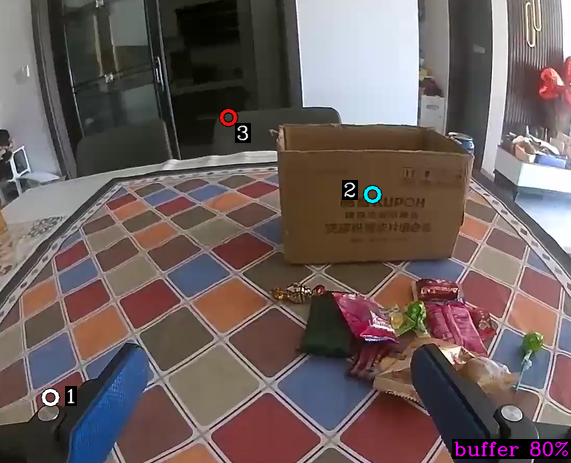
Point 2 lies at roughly 348 mm from the camera.
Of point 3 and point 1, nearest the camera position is point 1.
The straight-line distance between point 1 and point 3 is 813 mm.
